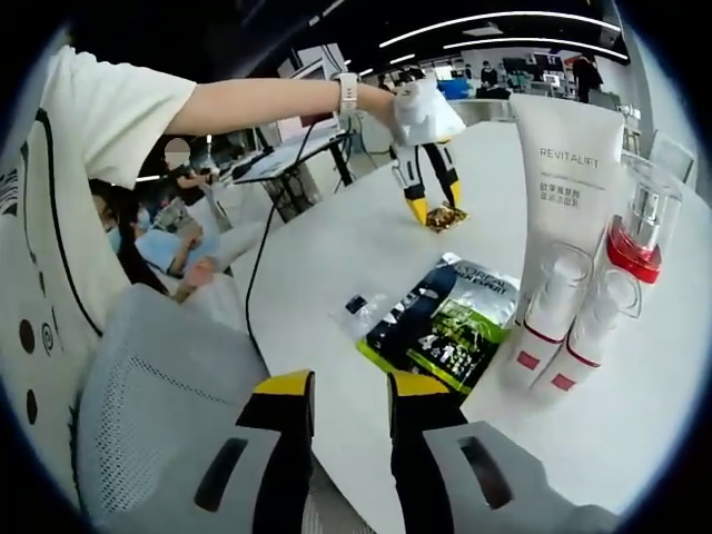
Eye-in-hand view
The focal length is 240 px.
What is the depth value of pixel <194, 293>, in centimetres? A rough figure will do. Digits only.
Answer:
65
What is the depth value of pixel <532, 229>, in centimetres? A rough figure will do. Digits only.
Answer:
10
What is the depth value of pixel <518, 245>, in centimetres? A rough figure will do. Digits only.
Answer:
24
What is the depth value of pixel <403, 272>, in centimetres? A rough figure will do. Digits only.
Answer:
29
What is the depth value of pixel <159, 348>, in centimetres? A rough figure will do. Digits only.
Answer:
17
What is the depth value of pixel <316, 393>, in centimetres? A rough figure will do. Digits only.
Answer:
20
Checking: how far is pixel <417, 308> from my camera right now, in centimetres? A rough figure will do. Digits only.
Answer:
23
